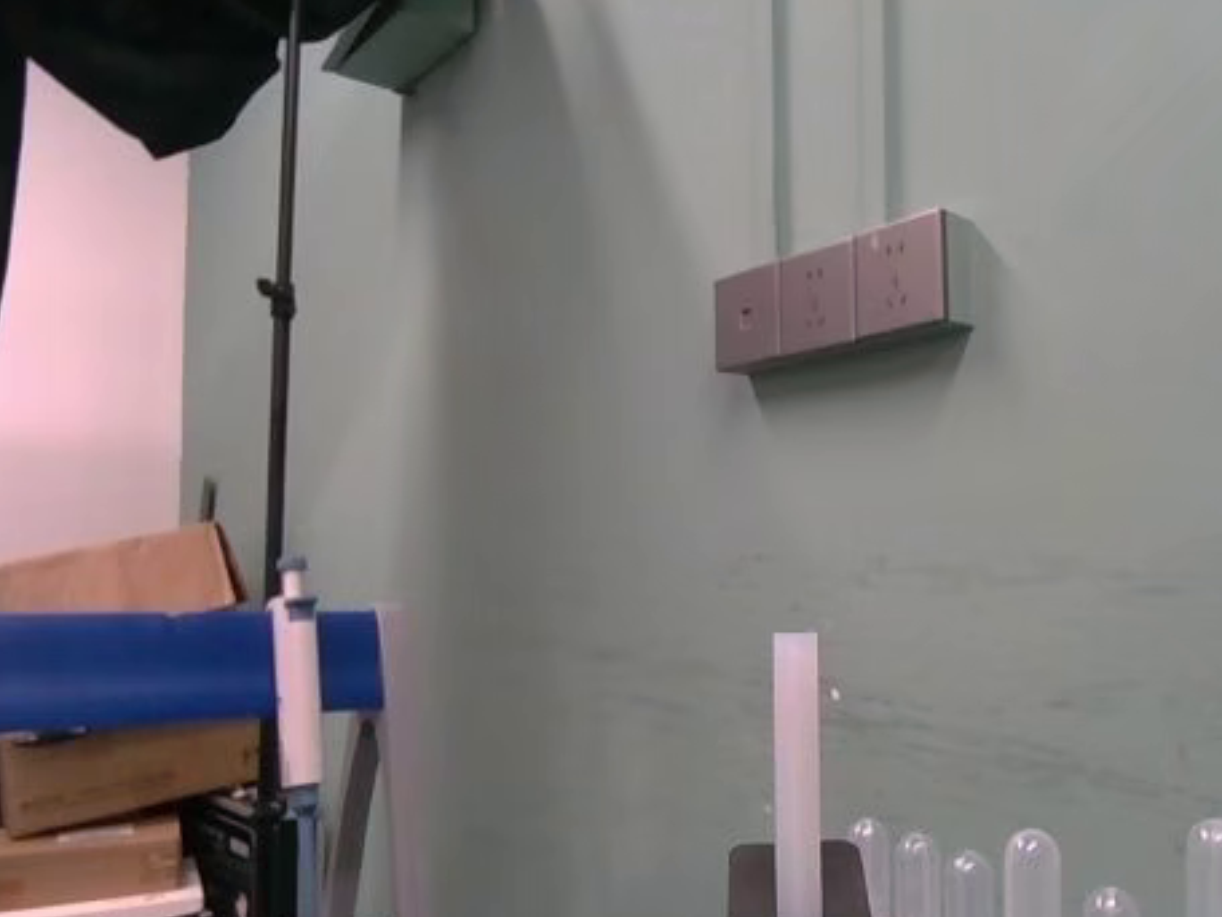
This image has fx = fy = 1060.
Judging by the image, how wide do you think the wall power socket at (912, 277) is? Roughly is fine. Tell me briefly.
The real-world width of the wall power socket at (912, 277) is close to 9 centimetres.
